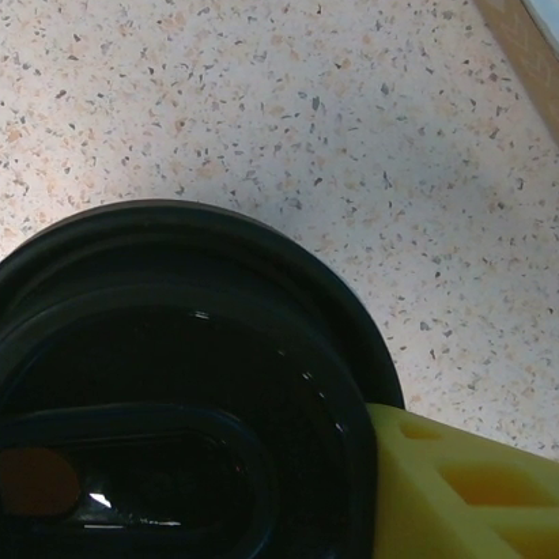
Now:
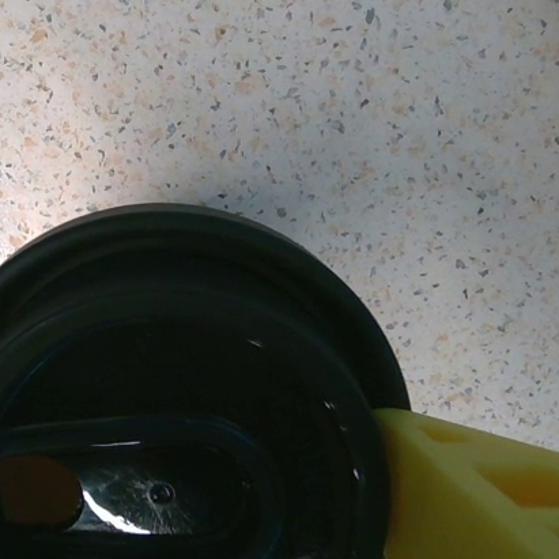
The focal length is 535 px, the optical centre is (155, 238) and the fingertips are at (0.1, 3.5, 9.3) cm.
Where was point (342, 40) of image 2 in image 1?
[292, 125]
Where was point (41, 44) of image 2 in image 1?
[16, 143]
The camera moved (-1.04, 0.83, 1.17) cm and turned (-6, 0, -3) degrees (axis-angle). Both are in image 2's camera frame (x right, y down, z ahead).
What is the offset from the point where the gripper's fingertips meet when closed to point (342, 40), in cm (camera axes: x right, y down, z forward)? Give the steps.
In image 1: (292, 125)
Lens distortion: small
Corrected for the turn = (292, 125) rotated by (6, 0, 3) degrees = (303, 73)
Shift in x = 303 - 342 = -39 px
Pixels from centre = 303 - 155 = 148 px
Depth = (focal length × move right - pixels from centre × move ahead) / shift = (535 × (-1.04) - 148 × 1.17) / (-39) = (-556.4 - 173.16) / (-39) = -729.56 / (-39) = 18.7 cm
Right of the camera = (x - centre x) × depth / focal length = (342 - 155) × 18.7 / 535 = 6.5 cm
Down from the camera = (y - centre y) × depth / focal length = (40 - 238) × 18.7 / 535 = -6.9 cm
Offset = (right, down, depth) - fingertips = (6.5, -6.9, 18.7) - (0.1, 3.5, 9.3) = (6.4, -10.4, 9.4) cm
If I closed now, would that point be between the fingertips? no
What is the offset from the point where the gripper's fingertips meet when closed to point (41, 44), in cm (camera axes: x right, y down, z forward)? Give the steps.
In image 1: (16, 143)
Lens distortion: small
Corrected for the turn = (16, 143) rotated by (6, 0, 3) degrees = (19, 76)
Shift in y = 76 - 44 = 32 px
Pixels from centre = 76 - 238 = -162 px
Depth = (focal length × move down - pixels from centre × move ahead) / shift = (535 × 0.83 - (-162) × 1.17) / 32 = (444.05 - (-189.54)) / 32 = 633.59 / 32 = 19.8 cm
Right of the camera = (x - centre x) × depth / focal length = (41 - 155) × 19.8 / 535 = -4.2 cm
Down from the camera = (y - centre y) × depth / focal length = (44 - 238) × 19.8 / 535 = -7.2 cm
Offset = (right, down, depth) - fingertips = (-4.2, -7.2, 19.8) - (0.1, 3.5, 9.3) = (-4.3, -10.7, 10.5) cm
If I closed now, would that point be between the fingertips? no
